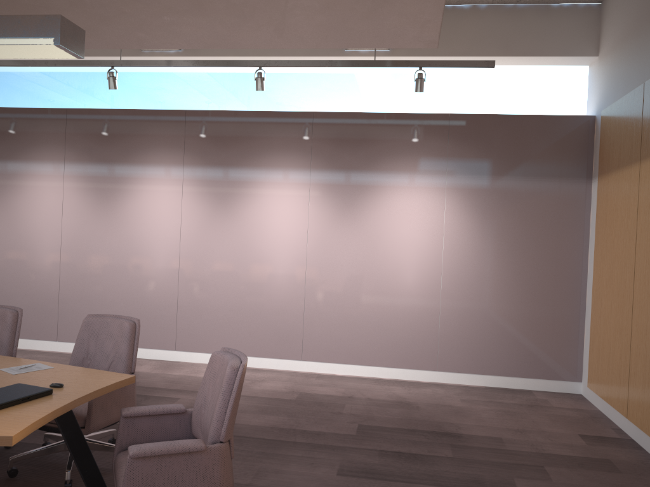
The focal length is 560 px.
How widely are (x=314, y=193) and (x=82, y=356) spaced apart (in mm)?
3369

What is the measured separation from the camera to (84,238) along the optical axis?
22.9 ft

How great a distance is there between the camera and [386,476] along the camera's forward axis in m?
3.76

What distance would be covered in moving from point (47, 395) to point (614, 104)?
5467mm

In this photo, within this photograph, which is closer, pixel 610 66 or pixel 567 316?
pixel 610 66

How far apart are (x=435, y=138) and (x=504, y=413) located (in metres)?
3.02

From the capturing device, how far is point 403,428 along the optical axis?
15.6ft

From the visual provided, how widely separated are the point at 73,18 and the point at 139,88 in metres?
3.16

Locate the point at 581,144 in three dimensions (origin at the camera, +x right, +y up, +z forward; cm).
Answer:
(280, 108, 613)

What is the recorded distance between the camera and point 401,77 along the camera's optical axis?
674 centimetres

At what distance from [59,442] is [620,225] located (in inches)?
195

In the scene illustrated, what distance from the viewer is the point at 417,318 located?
639 cm

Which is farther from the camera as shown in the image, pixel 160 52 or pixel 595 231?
pixel 160 52

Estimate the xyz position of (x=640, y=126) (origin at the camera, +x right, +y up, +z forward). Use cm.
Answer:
(274, 101, 488)

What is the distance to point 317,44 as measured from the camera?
4.42 metres

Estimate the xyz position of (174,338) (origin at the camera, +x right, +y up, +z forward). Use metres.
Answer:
(-1.82, -1.16, 6.81)

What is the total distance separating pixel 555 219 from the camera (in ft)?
20.3

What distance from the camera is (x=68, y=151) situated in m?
7.00

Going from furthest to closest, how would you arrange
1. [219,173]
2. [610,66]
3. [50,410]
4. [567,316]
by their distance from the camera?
[219,173] → [567,316] → [610,66] → [50,410]

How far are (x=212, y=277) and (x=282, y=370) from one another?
4.54ft

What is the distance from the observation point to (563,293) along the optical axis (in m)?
6.16

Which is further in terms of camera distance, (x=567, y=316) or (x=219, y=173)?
(x=219, y=173)

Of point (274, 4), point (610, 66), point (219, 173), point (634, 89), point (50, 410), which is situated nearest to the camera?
point (50, 410)
